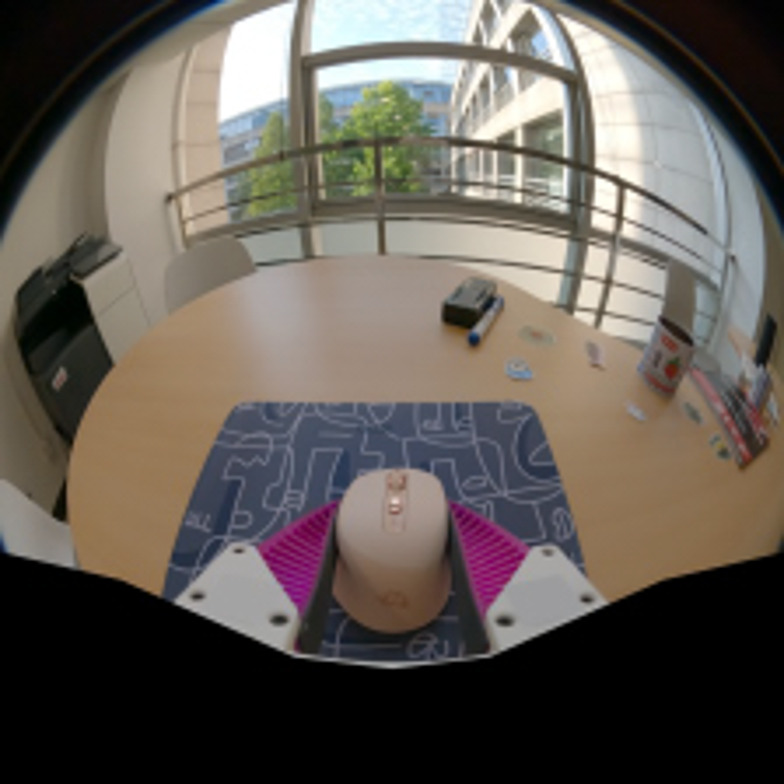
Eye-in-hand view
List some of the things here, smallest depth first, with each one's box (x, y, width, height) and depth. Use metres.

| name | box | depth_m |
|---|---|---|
| dark blue mouse pad | [164, 402, 420, 260] | 0.232 |
| sticker | [504, 357, 28, 25] | 0.327 |
| sticker | [584, 340, 22, 28] | 0.348 |
| sticker | [518, 326, 38, 20] | 0.387 |
| black box | [441, 276, 56, 53] | 0.394 |
| blue marker pen | [469, 294, 35, 52] | 0.404 |
| white chair | [164, 238, 92, 74] | 0.882 |

